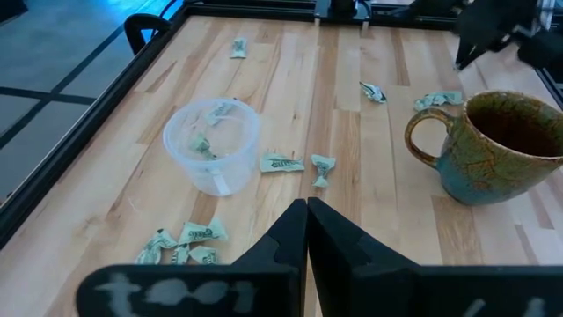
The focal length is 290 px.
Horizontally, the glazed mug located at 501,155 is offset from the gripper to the right.
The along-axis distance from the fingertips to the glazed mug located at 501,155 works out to 151 millimetres.
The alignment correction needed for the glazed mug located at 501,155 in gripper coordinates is 191 millimetres to the right and 28 millimetres down.
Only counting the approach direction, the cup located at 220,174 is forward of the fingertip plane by 192 millimetres.
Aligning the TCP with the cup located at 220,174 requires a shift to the left.
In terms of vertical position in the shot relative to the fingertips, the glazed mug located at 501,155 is further up.
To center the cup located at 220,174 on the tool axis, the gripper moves 80 millimetres to the left and 65 millimetres down.
